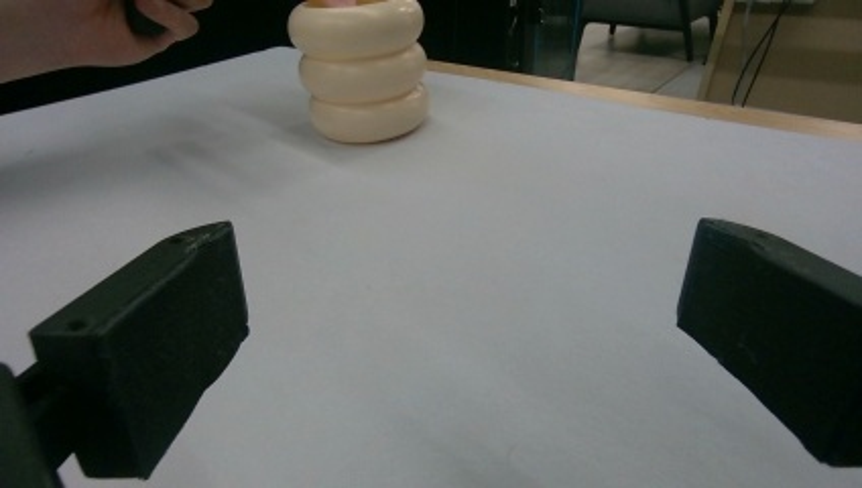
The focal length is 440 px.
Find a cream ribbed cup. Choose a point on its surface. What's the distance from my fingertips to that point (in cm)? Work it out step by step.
Where the fingertips would meet: pixel (465, 269), depth: about 11.2 cm
Cream ribbed cup: pixel (358, 70), depth: about 31.9 cm
Forward = object depth - fingertip depth = 31.9 - 11.2 = 20.7 cm
Right of the fingertips: about -6.0 cm
Down from the fingertips: about -13.2 cm
Straight-line distance = sqrt(forward^2 + right^2 + down^2) = sqrt(20.7^2 + (-6.0)^2 + (-13.2)^2) = 25.3 cm
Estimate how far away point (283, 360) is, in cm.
18.2
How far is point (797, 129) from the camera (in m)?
0.371
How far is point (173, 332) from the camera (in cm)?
6.8
